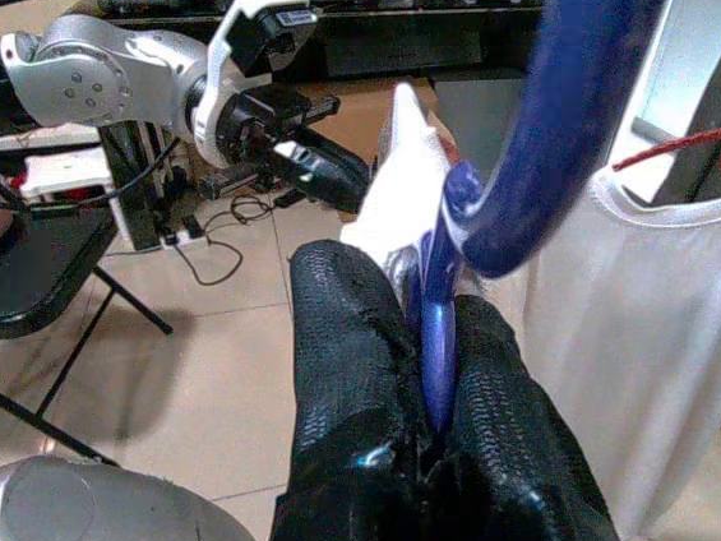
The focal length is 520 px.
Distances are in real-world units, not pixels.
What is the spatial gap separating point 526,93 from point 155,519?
0.381 m

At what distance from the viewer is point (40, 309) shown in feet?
2.756

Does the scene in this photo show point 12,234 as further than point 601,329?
Yes

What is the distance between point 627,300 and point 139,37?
1.416 ft

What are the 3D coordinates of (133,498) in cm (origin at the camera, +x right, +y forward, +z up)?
(-15.0, 34.2, -15.1)

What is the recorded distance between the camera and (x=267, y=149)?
0.972 feet

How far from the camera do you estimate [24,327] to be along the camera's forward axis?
0.836m

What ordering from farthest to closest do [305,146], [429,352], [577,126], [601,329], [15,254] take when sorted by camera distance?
1. [15,254]
2. [601,329]
3. [305,146]
4. [429,352]
5. [577,126]

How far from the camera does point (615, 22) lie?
0.141ft

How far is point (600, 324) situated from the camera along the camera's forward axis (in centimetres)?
46.5

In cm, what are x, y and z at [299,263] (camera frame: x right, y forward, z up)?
(-1.0, 8.2, 0.1)

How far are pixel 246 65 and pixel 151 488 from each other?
0.287 metres

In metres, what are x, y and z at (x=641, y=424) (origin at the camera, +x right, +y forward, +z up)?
(0.298, 0.530, -0.163)

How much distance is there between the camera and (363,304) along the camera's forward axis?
0.070m

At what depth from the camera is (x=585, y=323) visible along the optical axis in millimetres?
466

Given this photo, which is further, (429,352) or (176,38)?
(176,38)

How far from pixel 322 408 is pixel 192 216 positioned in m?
1.565

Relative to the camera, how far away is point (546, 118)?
0.153 ft

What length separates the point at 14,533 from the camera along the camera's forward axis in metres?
0.281

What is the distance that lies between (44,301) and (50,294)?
1.6 cm

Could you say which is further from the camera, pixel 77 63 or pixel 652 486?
pixel 652 486

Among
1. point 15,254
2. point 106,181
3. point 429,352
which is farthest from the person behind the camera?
point 106,181

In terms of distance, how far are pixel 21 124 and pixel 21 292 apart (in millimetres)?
656
